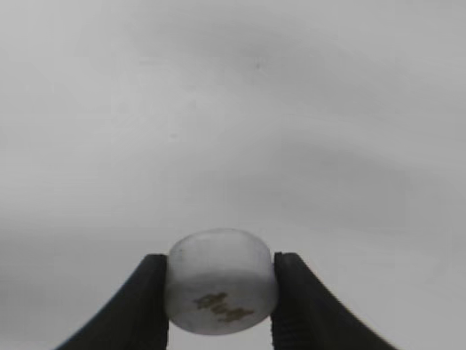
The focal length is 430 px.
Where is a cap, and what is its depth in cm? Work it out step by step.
Position in the image: (222, 280)
Edges: (166, 282), (276, 282)
Apparent size = 276 − 166 = 110 px
Real size ≈ 2.6 cm
Depth = focal length × real size ÷ apparent size = 430 × 2.6 ÷ 110 = 10.2 cm
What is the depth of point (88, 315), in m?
0.323
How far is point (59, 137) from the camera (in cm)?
27.6
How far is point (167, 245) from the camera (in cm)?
31.3
